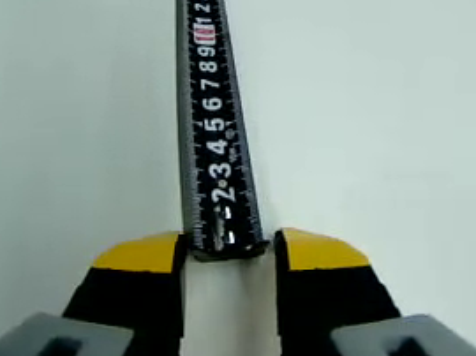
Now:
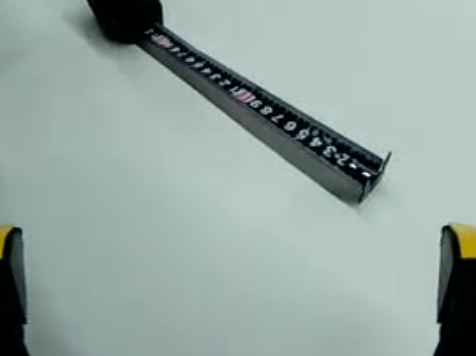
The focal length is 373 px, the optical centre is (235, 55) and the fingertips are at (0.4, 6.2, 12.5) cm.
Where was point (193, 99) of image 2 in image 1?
[166, 7]
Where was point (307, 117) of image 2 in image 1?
[239, 105]
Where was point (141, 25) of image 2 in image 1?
out of view
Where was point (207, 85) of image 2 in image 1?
[183, 0]
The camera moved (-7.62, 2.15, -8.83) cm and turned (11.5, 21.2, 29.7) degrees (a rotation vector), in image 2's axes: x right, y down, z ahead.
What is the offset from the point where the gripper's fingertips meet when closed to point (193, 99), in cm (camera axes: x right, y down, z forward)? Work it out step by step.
Same point in image 1: (166, 7)
Lens distortion: small
Without the rotation = (166, 7) rotated by (-11.5, -21.2, -29.7) degrees = (13, 165)
Shift in x = 13 − 193 = -180 px
Pixels from centre = 13 − 235 = -222 px
Depth = (focal length × move right − pixels from centre × move ahead) ÷ shift = (373 × (-7.62) − (-222) × (-8.83)) ÷ (-180) = (-2842.26 − 1960.26) ÷ (-180) = -4802.52 ÷ (-180) = 26.7 cm
Right of the camera = (x − centre x) × depth ÷ focal length = (193 − 235) × 26.7 ÷ 373 = -3.0 cm
Down from the camera = (y − centre y) × depth ÷ focal length = (99 − 55) × 26.7 ÷ 373 = 3.1 cm
Offset = (right, down, depth) − fingertips = (-3.0, 3.1, 26.7) − (0.4, 6.2, 12.5) = (-3.4, -3.1, 14.2) cm
Between the fingers? no
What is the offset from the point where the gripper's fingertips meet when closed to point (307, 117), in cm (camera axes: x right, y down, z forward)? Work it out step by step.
Same point in image 1: (239, 105)
Lens distortion: small
Without the rotation = (239, 105) rotated by (-11.5, -21.2, -29.7) degrees = (146, 215)
Shift in x = 146 − 307 = -161 px
Pixels from centre = 146 − 235 = -89 px
Depth = (focal length × move right − pixels from centre × move ahead) ÷ shift = (373 × (-7.62) − (-89) × (-8.83)) ÷ (-161) = (-2842.26 − 785.87) ÷ (-161) = -3628.13 ÷ (-161) = 22.5 cm
Right of the camera = (x − centre x) × depth ÷ focal length = (307 − 235) × 22.5 ÷ 373 = 4.3 cm
Down from the camera = (y − centre y) × depth ÷ focal length = (117 − 55) × 22.5 ÷ 373 = 3.7 cm
Offset = (right, down, depth) − fingertips = (4.3, 3.7, 22.5) − (0.4, 6.2, 12.5) = (3.9, -2.5, 10.0) cm
Between the fingers? no
